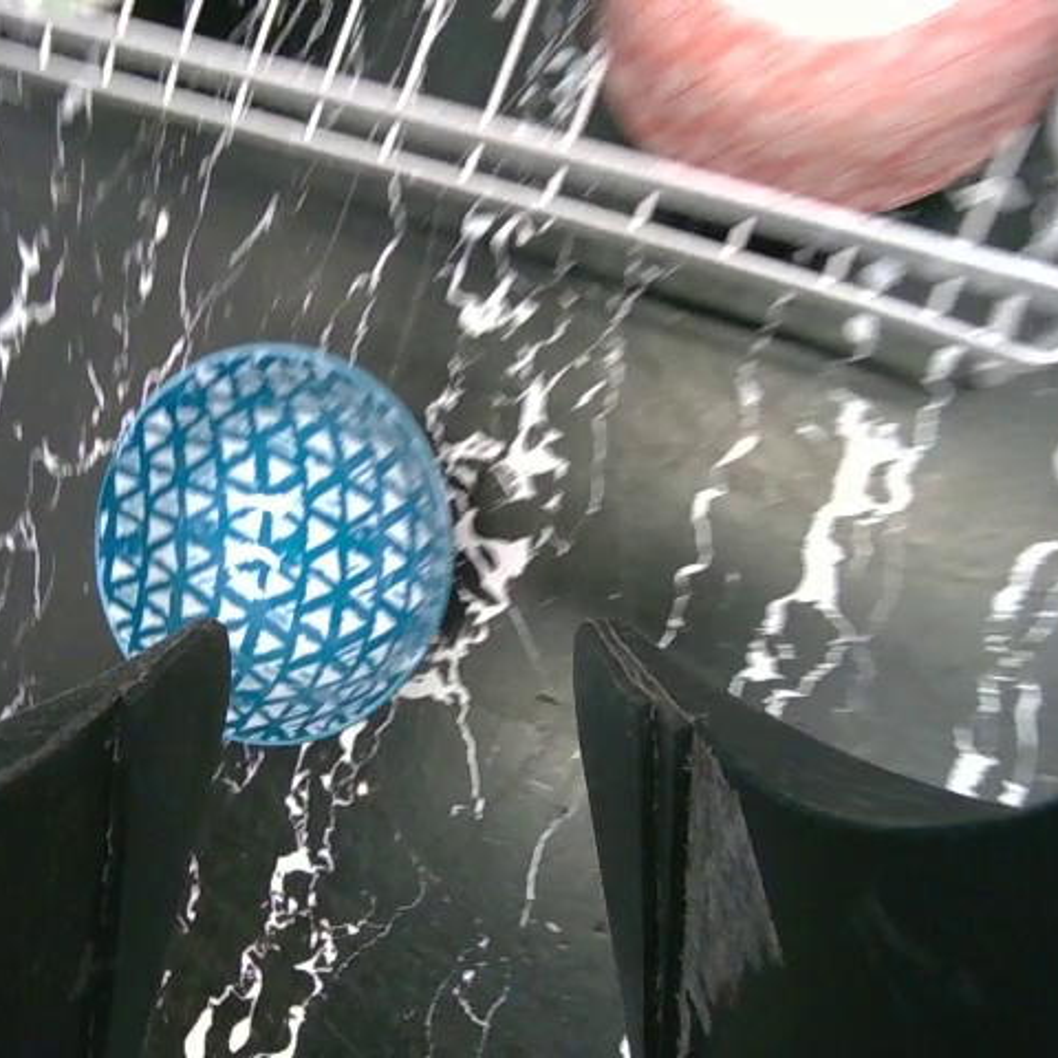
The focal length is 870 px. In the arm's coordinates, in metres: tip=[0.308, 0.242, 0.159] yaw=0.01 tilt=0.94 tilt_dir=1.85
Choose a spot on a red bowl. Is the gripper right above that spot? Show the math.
Red bowl: at (856, 104)
Going straight down, the gripper lands at: (558, 595)
Gap right in the image ≈ 0.080 m
Gap up in the image ≈ 0.111 m
Image right, in the arm's axes = (cos(yaw), sin(yaw)) = (cos(0.01), sin(0.01)) = (1.000, 0.010)
Image up, in the arm's axes = (-sin(yaw), cos(yaw)) = (-0.010, 1.000)
Move = gap right · image right + gap up · image up = 0.080 · (1.000, 0.010) + 0.111 · (-0.010, 1.000) = (0.079, 0.112) m
New position = tip + move = (0.308, 0.242) + (0.079, 0.112) = (0.387, 0.354) m
Distance to move = √(0.079² + 0.112²) = 0.137 m
Lined up (within 0.02 m)? 0.137 ≥ 0.02, so no
